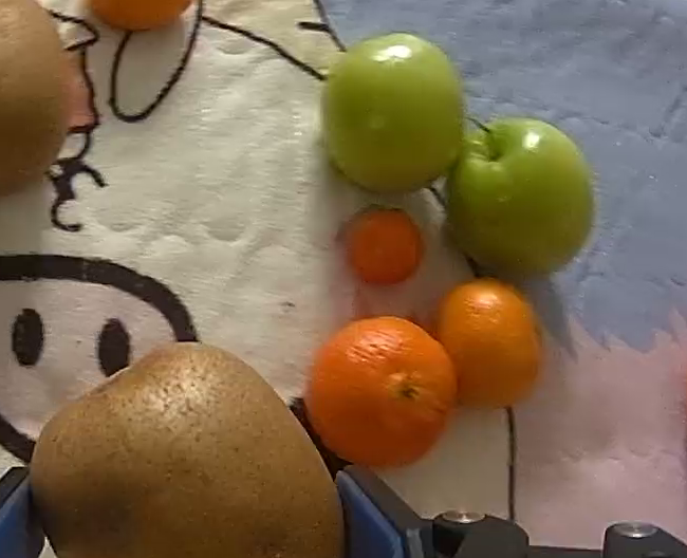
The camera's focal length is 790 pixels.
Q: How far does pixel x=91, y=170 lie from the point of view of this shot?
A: Depth: 21.8 cm.
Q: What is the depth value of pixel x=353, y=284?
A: Pixel x=353, y=284 sits about 24.1 cm away.
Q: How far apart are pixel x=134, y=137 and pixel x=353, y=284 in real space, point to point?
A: 7.9 cm
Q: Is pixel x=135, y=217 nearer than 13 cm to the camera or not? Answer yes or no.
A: no
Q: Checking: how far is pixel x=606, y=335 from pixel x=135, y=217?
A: Approximately 17.1 cm.
